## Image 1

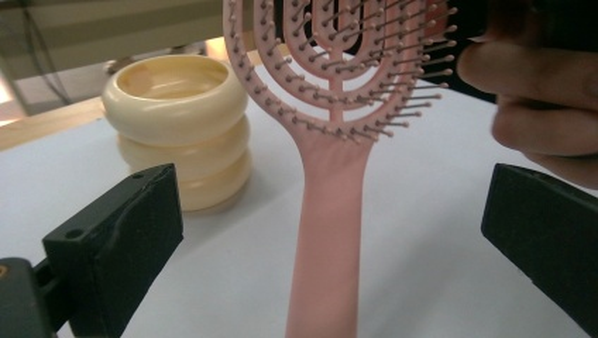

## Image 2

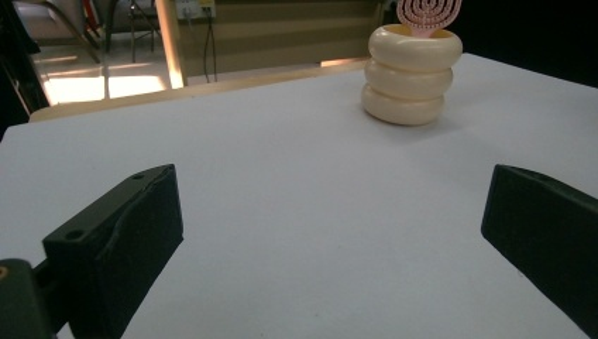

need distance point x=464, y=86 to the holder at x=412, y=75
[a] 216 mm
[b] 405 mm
a

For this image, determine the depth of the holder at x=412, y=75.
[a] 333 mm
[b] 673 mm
a

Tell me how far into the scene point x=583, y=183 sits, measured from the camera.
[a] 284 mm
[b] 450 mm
a

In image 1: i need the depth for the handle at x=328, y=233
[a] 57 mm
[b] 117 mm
b

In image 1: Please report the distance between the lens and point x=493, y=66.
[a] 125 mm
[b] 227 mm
a

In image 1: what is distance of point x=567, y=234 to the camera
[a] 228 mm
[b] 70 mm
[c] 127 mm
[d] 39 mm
b

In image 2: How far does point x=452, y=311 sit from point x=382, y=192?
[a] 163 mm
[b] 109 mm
b

